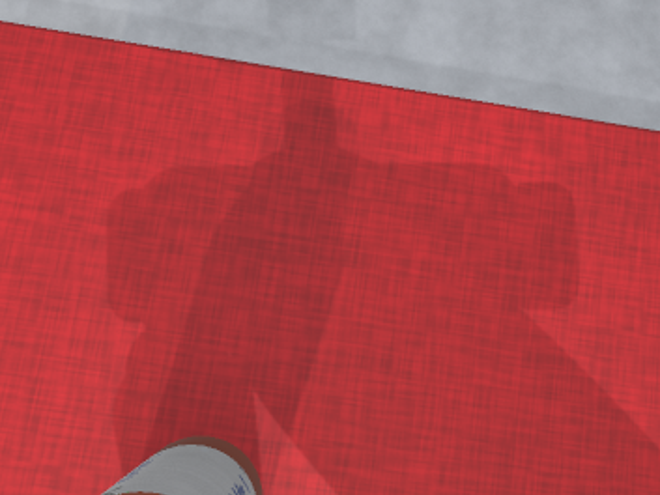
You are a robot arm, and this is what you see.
Looking at this photo, what's the depth of the surface at x=442, y=60? [centimeters] Answer in JSON.
Answer: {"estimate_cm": 90.6}
i need the depth for the surface at x=217, y=204
[centimeters] Answer in JSON.
Answer: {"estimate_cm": 21.4}
What's the camera's distance to the surface at x=344, y=458? [centimeters] Answer in JSON.
Answer: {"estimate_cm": 20.3}
Could you estimate how far the surface at x=509, y=282 is from the camera? [centimeters] Answer in JSON.
Answer: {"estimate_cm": 21.1}
Say the depth of the surface at x=75, y=441. [centimeters] Answer in JSON.
Answer: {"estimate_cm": 20.4}
How far does the camera sit from the surface at x=230, y=90? [centimeters] Answer in JSON.
Answer: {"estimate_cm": 21.9}
